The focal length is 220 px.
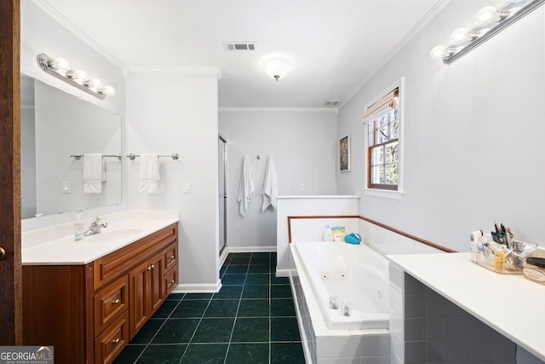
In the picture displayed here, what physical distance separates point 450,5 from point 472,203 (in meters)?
1.25

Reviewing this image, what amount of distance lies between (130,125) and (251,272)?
2273 mm

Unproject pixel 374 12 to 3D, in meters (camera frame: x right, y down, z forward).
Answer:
(0.72, -1.20, 1.53)

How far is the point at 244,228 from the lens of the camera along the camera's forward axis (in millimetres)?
3672

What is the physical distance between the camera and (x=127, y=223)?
7.14ft

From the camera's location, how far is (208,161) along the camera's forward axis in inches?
93.6

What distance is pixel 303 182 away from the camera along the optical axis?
145 inches

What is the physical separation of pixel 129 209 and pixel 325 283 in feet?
7.31

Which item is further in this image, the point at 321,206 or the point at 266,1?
the point at 321,206

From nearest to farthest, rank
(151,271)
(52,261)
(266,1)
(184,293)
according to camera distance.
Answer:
1. (52,261)
2. (266,1)
3. (151,271)
4. (184,293)

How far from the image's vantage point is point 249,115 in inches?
143

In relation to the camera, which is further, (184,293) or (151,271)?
(184,293)

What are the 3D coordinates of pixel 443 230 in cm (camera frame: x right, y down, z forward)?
(115, 33, 146)

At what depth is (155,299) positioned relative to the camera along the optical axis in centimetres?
190

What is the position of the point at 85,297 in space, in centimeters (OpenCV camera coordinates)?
(-103, 64, 119)

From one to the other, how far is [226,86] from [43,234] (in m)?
2.27

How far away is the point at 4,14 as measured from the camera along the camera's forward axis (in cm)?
92

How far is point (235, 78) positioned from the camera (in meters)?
2.56

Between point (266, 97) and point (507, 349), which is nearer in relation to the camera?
point (507, 349)

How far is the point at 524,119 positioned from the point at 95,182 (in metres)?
2.92

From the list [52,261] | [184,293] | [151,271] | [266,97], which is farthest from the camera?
[266,97]

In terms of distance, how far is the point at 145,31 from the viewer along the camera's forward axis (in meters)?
1.74

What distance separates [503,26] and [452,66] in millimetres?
382
